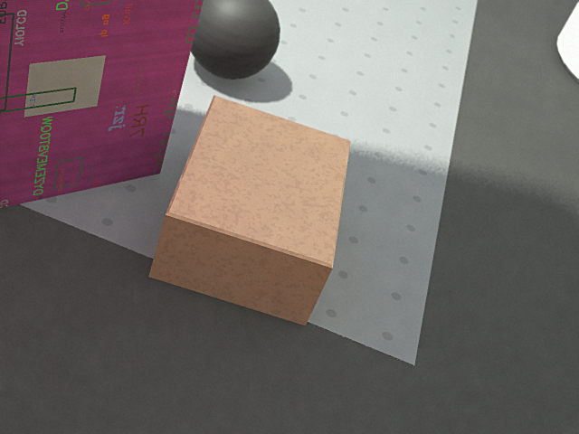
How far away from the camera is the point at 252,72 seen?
1.132ft

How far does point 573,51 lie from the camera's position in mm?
460

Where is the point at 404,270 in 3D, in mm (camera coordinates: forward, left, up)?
(298, -42, -20)

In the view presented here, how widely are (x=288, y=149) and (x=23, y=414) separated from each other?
12.3 cm

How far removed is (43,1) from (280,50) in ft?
0.600

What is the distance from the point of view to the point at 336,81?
383 millimetres

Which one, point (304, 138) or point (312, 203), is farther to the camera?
point (304, 138)

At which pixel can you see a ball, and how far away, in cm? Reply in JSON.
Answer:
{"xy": [236, 37], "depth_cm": 32.9}

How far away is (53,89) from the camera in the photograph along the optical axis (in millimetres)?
240

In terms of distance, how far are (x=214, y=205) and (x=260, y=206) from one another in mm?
15

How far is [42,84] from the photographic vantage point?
23.7 centimetres

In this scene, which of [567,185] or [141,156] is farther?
[567,185]

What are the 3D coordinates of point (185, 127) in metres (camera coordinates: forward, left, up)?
(0.322, 0.041, 0.035)

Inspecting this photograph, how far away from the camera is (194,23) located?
0.256 meters

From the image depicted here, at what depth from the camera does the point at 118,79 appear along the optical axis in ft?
0.829

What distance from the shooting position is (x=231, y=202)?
9.92 inches

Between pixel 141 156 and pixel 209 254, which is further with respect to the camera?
pixel 141 156

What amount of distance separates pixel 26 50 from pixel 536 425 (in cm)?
19.2
